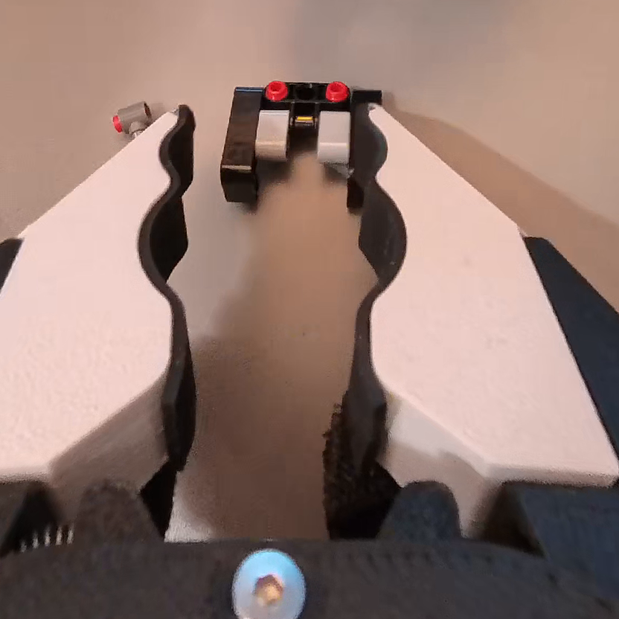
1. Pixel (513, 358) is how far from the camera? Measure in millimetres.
78 millimetres
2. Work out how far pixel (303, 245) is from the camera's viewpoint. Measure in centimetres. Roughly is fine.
16 centimetres
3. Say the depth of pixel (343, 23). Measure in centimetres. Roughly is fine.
16 centimetres
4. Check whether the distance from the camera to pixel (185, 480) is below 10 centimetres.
nope
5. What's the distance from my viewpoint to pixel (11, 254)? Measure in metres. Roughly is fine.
0.09 metres
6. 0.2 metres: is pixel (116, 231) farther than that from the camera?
nope
